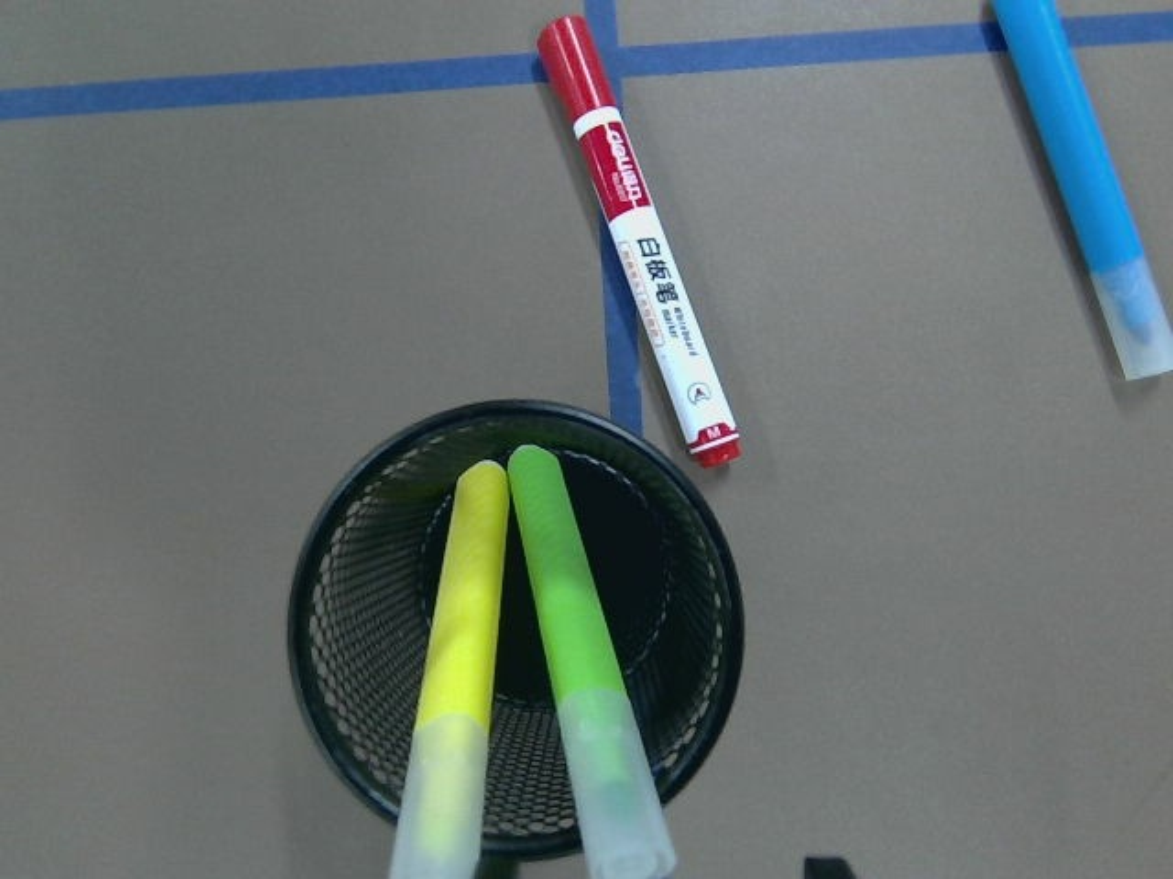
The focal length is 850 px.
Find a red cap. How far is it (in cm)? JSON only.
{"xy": [569, 50], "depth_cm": 25.8}
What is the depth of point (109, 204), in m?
0.269
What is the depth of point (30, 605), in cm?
26.2
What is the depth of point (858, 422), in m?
0.264
